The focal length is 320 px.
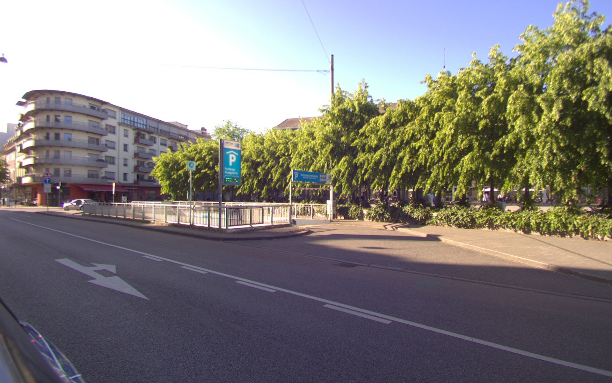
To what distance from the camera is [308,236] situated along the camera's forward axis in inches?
509

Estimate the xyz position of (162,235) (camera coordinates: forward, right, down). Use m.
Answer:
(14.03, -6.12, 1.92)

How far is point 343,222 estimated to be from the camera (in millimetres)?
19631

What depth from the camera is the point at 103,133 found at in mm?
56074

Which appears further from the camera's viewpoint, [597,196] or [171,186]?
[171,186]

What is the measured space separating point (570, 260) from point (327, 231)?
9156 mm

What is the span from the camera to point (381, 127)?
17032 millimetres

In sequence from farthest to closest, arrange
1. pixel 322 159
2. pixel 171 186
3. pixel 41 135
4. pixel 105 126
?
pixel 105 126, pixel 41 135, pixel 171 186, pixel 322 159

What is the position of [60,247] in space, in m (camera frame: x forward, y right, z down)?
(9.82, -7.42, 1.71)

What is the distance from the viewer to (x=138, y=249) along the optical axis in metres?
9.59

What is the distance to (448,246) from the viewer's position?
33.1 feet

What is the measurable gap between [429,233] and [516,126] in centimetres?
532

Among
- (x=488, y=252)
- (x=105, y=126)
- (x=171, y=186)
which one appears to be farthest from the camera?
(x=105, y=126)

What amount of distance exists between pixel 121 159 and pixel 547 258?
67831 mm

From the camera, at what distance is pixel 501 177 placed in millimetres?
13204

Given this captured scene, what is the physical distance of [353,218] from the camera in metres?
20.6

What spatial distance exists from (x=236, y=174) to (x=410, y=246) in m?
8.31

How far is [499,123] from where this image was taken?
41.4ft

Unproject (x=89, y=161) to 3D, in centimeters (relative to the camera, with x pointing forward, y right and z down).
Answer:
(5539, -3684, -487)

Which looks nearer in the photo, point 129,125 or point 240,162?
point 240,162

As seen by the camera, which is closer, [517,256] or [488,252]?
[517,256]

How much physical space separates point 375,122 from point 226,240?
10888 millimetres

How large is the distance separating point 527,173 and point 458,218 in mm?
3517
